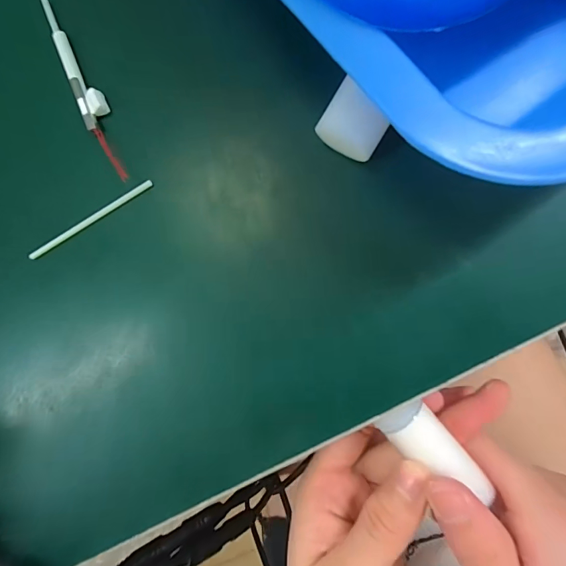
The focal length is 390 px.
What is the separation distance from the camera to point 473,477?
149 mm

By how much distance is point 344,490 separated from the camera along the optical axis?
0.17 meters

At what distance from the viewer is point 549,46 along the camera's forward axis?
11.4 centimetres

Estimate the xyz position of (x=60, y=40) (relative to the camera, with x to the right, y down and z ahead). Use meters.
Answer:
(-0.091, -0.099, 0.154)

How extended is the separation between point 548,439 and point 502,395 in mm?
166

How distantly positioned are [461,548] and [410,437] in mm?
37

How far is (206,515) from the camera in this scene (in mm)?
218

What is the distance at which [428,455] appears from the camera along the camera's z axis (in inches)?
5.81

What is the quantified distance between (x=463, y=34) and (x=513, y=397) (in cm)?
24.9

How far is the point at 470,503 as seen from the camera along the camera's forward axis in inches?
5.32

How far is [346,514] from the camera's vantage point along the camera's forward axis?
0.17 m

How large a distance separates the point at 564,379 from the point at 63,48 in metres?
0.37

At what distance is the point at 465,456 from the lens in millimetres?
152

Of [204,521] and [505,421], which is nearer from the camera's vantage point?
[204,521]

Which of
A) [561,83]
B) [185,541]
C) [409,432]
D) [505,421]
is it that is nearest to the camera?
[561,83]

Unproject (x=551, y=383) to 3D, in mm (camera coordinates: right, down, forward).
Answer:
(197, 73, 287)

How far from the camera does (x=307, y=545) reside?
16.3 centimetres

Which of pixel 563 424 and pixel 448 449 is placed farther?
pixel 563 424

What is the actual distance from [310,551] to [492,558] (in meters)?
0.07

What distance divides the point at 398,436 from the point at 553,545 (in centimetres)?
5.7

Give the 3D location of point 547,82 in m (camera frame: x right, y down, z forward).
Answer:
(0.082, -0.062, 0.118)

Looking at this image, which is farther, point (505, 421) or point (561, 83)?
point (505, 421)

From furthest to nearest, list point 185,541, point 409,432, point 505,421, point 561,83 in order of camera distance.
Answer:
1. point 505,421
2. point 185,541
3. point 409,432
4. point 561,83
